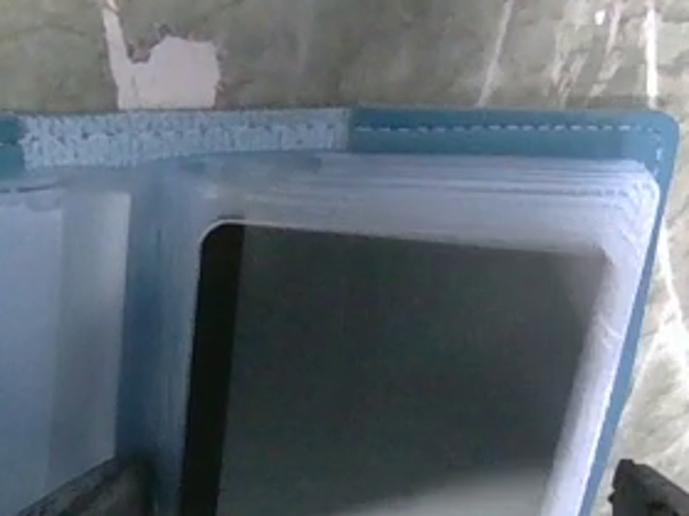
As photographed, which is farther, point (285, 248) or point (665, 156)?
point (665, 156)

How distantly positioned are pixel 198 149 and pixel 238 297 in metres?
0.020

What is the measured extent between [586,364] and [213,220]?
0.184 feet

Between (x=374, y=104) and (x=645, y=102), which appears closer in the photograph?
(x=374, y=104)

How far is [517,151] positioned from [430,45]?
0.021 m

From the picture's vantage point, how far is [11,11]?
0.405ft

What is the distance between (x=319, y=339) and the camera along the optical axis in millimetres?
135

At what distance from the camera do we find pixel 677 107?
0.172m

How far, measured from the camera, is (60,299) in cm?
13.1

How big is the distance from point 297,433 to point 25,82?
0.054 meters

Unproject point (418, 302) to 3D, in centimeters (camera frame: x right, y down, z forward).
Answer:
(1.0, 0.6, 13.7)

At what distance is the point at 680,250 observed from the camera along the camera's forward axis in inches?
7.33

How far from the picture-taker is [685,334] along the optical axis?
196 mm

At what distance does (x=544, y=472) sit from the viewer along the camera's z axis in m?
0.153

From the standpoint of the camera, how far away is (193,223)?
0.128 metres

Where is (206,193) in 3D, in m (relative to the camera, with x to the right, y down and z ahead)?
(-0.016, -0.007, 0.128)

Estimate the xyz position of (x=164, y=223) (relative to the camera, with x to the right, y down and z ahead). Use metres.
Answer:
(-0.022, -0.004, 0.132)

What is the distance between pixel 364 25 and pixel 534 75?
29mm

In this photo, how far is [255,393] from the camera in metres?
0.136

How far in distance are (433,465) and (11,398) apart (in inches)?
2.22
